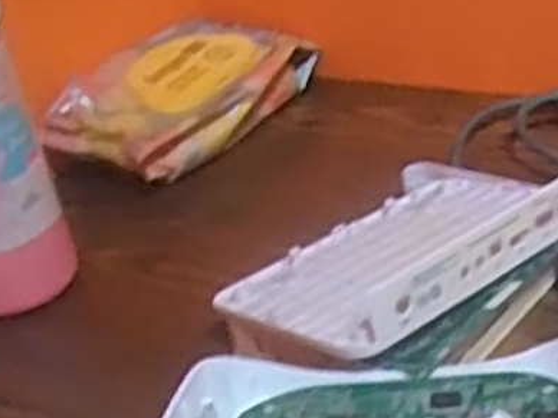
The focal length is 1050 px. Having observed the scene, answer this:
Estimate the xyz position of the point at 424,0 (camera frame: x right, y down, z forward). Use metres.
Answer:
(0.119, -0.170, 0.855)

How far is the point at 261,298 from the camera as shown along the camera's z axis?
499mm

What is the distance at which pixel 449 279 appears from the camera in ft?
1.484

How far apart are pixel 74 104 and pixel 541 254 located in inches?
12.76

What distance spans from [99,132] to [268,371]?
260 mm

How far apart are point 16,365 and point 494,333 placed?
0.771 feet

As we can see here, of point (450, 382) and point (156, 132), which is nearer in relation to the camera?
point (450, 382)

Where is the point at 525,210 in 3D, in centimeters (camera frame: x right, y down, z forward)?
(11.5, 0.0, 48.3)

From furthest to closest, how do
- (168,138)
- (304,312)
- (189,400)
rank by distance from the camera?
(168,138), (304,312), (189,400)

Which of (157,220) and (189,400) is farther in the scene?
(157,220)

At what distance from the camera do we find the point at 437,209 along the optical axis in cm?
56.0

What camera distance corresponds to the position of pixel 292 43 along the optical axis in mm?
736

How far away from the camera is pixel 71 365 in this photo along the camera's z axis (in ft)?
1.735

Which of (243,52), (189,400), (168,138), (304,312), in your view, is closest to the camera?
(189,400)

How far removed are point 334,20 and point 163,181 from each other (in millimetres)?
255

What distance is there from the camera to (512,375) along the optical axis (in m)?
0.422

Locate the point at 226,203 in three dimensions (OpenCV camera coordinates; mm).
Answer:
(-33, -4, 677)

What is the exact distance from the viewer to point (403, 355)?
1.479 ft

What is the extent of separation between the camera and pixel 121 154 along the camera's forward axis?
64.9cm

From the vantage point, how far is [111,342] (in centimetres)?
54.4

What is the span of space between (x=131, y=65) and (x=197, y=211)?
0.358ft

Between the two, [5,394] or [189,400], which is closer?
[189,400]

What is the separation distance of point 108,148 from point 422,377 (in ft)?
0.954
